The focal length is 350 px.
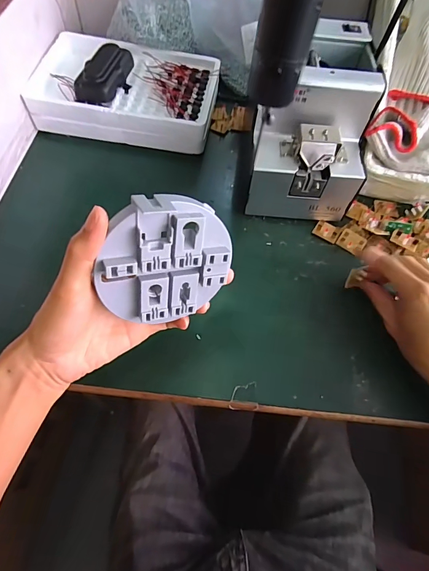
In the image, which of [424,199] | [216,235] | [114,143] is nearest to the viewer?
[216,235]

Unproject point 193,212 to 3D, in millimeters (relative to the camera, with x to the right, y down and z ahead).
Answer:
(-14, -51, 240)

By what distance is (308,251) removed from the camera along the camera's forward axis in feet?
1.371

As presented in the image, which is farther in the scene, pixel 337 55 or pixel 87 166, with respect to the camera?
pixel 87 166

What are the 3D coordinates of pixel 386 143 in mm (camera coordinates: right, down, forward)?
(192, -158, 389)

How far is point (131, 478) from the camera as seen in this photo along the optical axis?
0.493 meters

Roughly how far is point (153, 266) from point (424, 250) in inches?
13.16

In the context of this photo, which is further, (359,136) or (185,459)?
(185,459)

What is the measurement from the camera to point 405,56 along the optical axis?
441 millimetres

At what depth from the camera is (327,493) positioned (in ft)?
1.515

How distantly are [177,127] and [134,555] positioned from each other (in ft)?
1.758

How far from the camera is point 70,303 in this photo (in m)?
0.238

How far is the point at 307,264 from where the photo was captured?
40.9 cm

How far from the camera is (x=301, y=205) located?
1.359ft

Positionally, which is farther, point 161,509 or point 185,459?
point 185,459

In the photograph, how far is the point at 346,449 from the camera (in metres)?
0.499

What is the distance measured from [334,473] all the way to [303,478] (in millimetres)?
42

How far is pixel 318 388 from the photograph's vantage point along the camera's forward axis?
434 millimetres

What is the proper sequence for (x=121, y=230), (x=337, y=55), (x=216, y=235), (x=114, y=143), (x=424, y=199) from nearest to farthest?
(x=121, y=230) → (x=216, y=235) → (x=337, y=55) → (x=424, y=199) → (x=114, y=143)

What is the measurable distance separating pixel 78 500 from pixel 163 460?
59.4 centimetres

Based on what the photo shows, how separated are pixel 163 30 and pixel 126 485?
64.6cm

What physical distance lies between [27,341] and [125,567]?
345 millimetres

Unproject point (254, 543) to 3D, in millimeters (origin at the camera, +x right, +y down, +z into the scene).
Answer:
(50, 324, 438)
